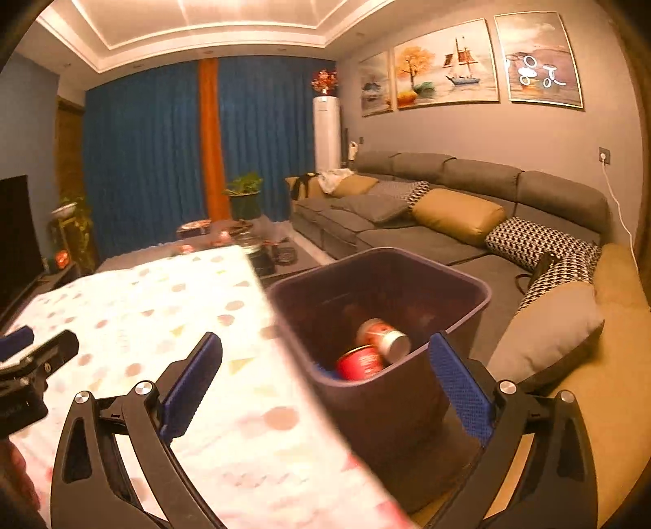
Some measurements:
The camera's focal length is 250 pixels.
<question>camera to the point at column 260, row 131 distance pls
In meters, please.</question>
<answer>2.83</answer>
<question>camera to the point at column 275, row 82 distance pls
In meters, please.</question>
<answer>2.63</answer>
<question>camera to the sofa at column 422, row 243 distance pls
In meters, please.</question>
<answer>1.33</answer>
<question>camera to the red can at column 360, row 362 distance pls
In meters, please.</question>
<answer>0.39</answer>
<question>camera to the red-and-white can at column 384, row 335 distance pls
In meters, please.</question>
<answer>0.40</answer>
<question>camera to the point at column 346, row 52 distance pls
In meters, please.</question>
<answer>2.49</answer>
<question>Which is at less depth: the point at column 206, row 346 or the point at column 202, row 169?</question>
<answer>point at column 206, row 346</answer>
<question>Camera distance of the point at column 352, row 236? In meters, please.</question>
<answer>1.63</answer>
